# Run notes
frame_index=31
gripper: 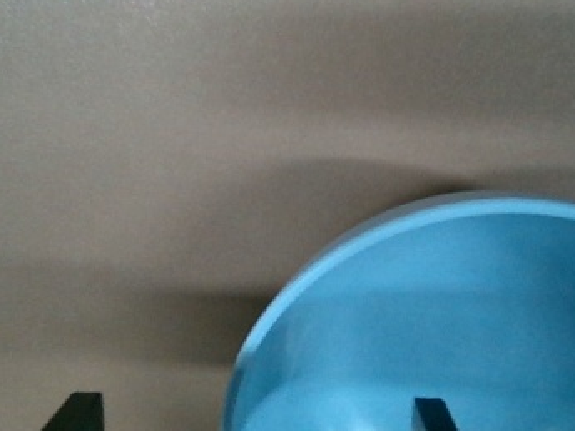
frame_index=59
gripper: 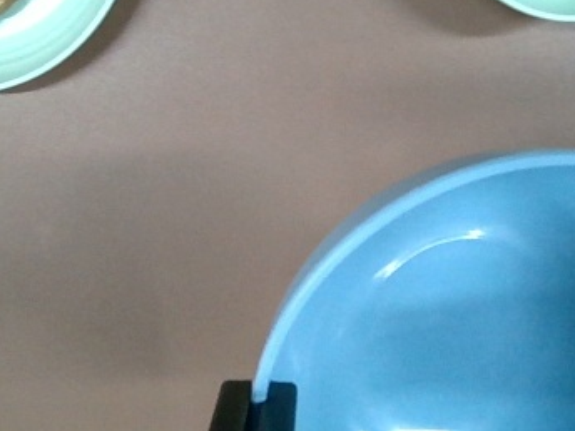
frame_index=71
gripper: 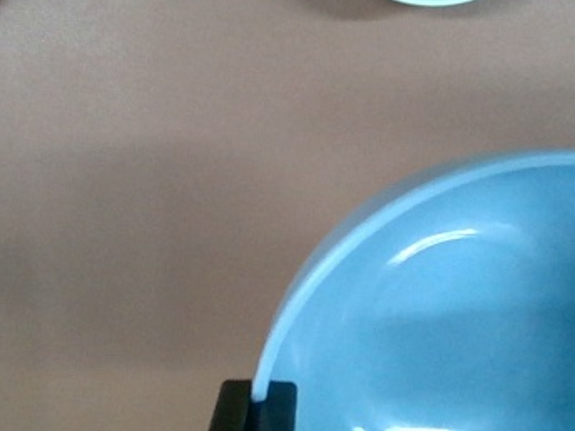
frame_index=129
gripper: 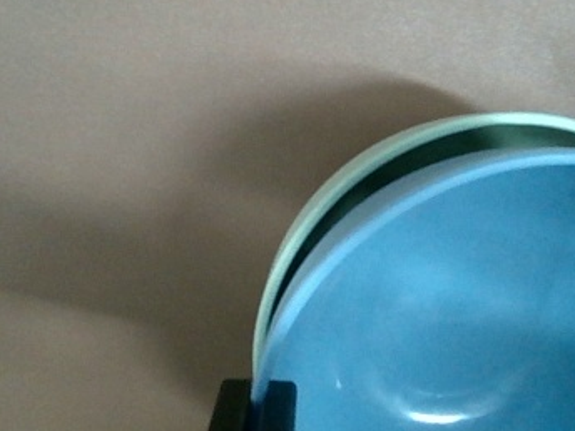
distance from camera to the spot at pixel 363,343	19.3 centimetres.
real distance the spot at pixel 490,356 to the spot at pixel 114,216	12.6 centimetres.
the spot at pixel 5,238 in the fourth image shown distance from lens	20.9 centimetres.
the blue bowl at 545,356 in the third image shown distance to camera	19.2 centimetres.
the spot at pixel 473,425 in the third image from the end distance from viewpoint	19.9 centimetres.
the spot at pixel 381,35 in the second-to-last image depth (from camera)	37.2 centimetres.
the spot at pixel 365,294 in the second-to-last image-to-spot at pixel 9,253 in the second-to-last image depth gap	21.1 centimetres.
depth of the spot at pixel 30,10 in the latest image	18.8 centimetres.
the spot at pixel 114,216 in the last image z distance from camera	21.0 centimetres.
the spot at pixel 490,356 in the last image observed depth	19.8 centimetres.
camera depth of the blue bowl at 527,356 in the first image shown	20.7 centimetres.
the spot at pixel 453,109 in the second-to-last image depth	38.2 centimetres.
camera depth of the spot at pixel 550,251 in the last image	18.1 centimetres.
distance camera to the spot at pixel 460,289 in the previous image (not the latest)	18.8 centimetres.
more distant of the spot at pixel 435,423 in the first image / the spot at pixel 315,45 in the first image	The spot at pixel 315,45 in the first image.
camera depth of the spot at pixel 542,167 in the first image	19.2 centimetres.
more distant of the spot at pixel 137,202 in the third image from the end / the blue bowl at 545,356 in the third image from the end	The spot at pixel 137,202 in the third image from the end.
